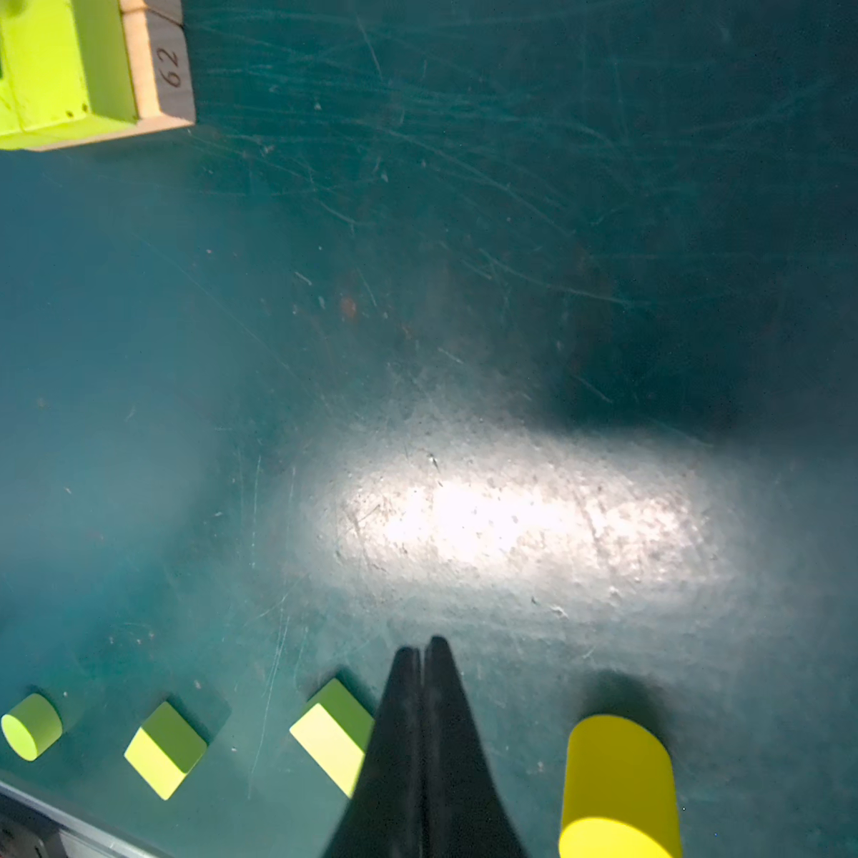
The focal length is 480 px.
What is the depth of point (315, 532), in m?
0.175
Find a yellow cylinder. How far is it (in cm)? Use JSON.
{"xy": [617, 791], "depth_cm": 12.8}
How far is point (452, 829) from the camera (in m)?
0.057
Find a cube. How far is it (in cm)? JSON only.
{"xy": [164, 752], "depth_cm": 22.5}
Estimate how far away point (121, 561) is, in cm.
22.5
